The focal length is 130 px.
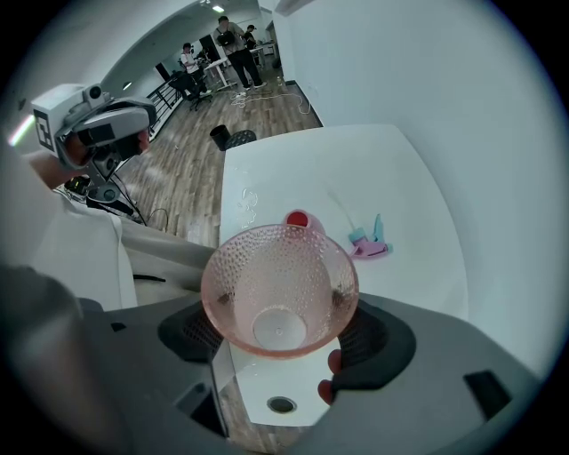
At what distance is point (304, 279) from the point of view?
0.085m

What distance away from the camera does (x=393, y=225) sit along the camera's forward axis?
24.5 cm

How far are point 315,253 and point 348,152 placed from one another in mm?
358

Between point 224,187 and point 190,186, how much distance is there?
1.560m

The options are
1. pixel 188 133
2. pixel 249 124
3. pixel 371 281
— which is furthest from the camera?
pixel 188 133

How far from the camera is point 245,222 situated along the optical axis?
0.305 m

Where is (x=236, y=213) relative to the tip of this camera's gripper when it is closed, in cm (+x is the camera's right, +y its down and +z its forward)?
(-10.3, -8.3, 20.9)

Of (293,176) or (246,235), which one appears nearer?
(246,235)

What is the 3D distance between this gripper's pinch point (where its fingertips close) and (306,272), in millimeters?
38

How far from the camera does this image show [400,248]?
0.749 feet

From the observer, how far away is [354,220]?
26.5cm

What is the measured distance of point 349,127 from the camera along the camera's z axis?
0.349 m

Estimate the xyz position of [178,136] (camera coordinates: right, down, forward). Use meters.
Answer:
(-2.130, -1.843, 2.050)

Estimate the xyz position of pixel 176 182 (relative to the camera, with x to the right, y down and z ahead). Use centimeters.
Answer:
(-148.9, -61.5, 156.8)

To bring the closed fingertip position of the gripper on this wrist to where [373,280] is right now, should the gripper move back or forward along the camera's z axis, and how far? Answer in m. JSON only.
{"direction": "forward", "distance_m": 0.116}

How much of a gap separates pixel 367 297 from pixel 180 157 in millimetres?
2644

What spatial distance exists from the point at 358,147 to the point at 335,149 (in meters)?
0.071

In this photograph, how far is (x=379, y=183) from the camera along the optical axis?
27.9 cm

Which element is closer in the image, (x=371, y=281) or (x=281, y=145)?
(x=371, y=281)

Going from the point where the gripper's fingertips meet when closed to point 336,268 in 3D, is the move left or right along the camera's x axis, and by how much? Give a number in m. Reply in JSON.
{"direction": "right", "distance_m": 0.039}

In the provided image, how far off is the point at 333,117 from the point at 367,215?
1158 millimetres

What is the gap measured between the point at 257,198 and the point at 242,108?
264.6 cm

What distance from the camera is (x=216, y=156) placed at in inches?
61.39

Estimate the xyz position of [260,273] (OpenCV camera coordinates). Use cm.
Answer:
(-1.5, 3.2, 9.0)

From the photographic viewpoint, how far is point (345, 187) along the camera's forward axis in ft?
0.955

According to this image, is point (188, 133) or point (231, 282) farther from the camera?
point (188, 133)

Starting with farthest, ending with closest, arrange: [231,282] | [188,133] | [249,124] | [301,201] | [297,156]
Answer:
[188,133]
[249,124]
[297,156]
[301,201]
[231,282]
